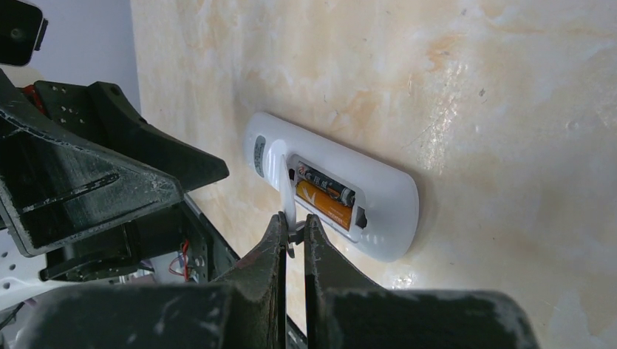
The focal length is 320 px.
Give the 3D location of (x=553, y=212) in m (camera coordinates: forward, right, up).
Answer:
(0.102, 0.079, -0.012)

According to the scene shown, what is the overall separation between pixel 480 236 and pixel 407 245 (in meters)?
0.031

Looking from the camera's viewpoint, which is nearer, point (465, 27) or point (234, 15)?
point (465, 27)

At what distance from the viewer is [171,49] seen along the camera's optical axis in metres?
0.392

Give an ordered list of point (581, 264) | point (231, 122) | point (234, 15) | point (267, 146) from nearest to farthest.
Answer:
1. point (581, 264)
2. point (267, 146)
3. point (234, 15)
4. point (231, 122)

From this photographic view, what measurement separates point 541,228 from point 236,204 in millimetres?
249

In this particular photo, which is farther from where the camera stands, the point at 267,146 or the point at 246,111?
the point at 246,111

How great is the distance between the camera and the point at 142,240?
0.395m

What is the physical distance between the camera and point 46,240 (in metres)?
0.166

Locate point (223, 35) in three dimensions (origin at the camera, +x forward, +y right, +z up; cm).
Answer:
(27.3, -7.3, 11.9)

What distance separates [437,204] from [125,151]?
0.213 m

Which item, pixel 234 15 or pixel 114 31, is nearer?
pixel 234 15

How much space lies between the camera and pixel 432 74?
0.128m

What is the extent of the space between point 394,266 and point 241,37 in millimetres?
201

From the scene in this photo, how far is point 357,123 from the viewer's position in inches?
6.53

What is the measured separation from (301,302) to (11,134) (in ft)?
0.549

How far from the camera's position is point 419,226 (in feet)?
0.477

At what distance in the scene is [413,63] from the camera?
0.443 feet

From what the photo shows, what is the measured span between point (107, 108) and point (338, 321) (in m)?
0.254

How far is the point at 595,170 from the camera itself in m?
0.093

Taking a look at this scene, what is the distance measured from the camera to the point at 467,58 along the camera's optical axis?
0.383ft

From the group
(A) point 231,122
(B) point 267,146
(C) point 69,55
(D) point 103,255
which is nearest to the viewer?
(B) point 267,146

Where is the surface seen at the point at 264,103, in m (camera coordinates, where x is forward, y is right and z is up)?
(0.237, -0.033, 0.053)
